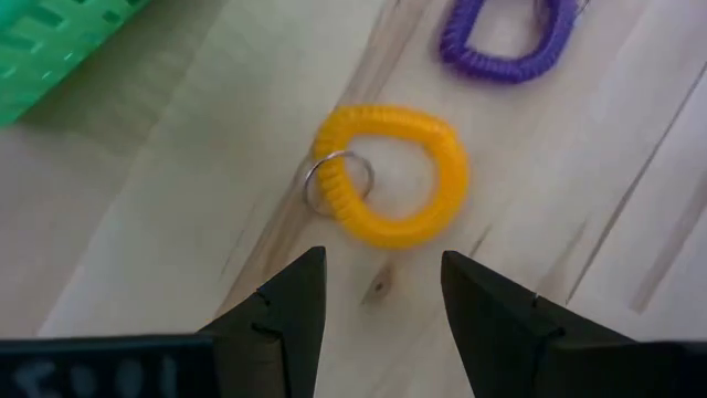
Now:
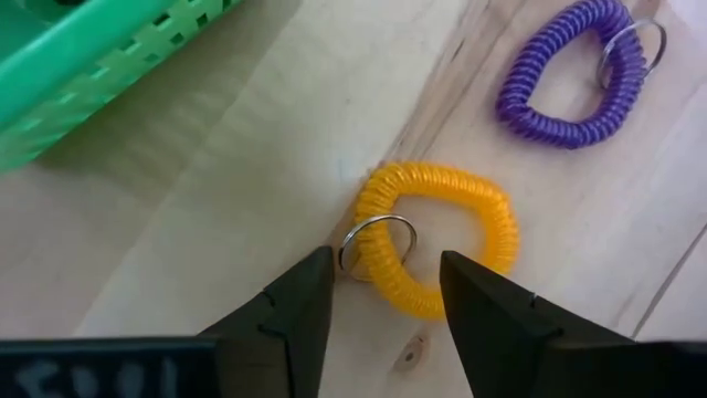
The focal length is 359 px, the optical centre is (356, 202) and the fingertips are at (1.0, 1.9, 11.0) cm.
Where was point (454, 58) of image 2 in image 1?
[397, 5]
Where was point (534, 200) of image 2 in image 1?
[481, 134]
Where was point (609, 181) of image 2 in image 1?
[553, 114]
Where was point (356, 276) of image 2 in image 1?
[322, 212]
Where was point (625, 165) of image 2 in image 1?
[567, 99]
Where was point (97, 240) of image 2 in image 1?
[84, 191]
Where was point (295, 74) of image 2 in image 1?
[249, 29]
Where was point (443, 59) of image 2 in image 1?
[386, 6]
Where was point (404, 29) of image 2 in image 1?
out of view
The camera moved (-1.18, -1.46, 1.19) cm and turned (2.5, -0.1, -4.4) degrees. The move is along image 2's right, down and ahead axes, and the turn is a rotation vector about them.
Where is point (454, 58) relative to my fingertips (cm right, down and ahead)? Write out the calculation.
Same point in image 1: (397, 5)
Lens distortion: small
Without the rotation = (397, 5) rotated by (-2.5, 0.1, 4.4) degrees = (411, 28)
Disparity in x = 411 − 454 = -43 px
Pixels from centre = 411 − 356 = 55 px
Depth = (focal length × move right − pixels from centre × move ahead) / disparity = (359 × (-1.18) − 55 × 1.19) / (-43) = (-423.62 − 65.45) / (-43) = -489.07 / (-43) = 11.4 cm
Right of the camera = (x − centre x) × depth / focal length = (454 − 356) × 11.4 / 359 = 3.1 cm
Down from the camera = (y − centre y) × depth / focal length = (58 − 202) × 11.4 / 359 = -4.6 cm
From the fingertips = (right, down, depth) − fingertips = (3.1, -4.6, 11.4) − (1.0, 1.9, 11.0) = (2.1, -6.5, 0.4) cm
Between the fingers? no
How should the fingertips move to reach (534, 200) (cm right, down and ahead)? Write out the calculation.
Same point in image 1: (481, 134)
Lens distortion: small
Without the rotation = (481, 134) rotated by (-2.5, 0.1, 4.4) degrees = (485, 160)
Disparity in x = 485 − 534 = -49 px
Pixels from centre = 485 − 356 = 129 px
Depth = (focal length × move right − pixels from centre × move ahead) / disparity = (359 × (-1.18) − 129 × 1.19) / (-49) = (-423.62 − 153.51) / (-49) = -577.13 / (-49) = 11.8 cm
Right of the camera = (x − centre x) × depth / focal length = (534 − 356) × 11.8 / 359 = 5.9 cm
Down from the camera = (y − centre y) × depth / focal length = (200 − 202) × 11.8 / 359 = -0.1 cm
From the fingertips = (right, down, depth) − fingertips = (5.9, -0.1, 11.8) − (1.0, 1.9, 11.0) = (4.9, -2.0, 0.8) cm
Between the fingers? maybe
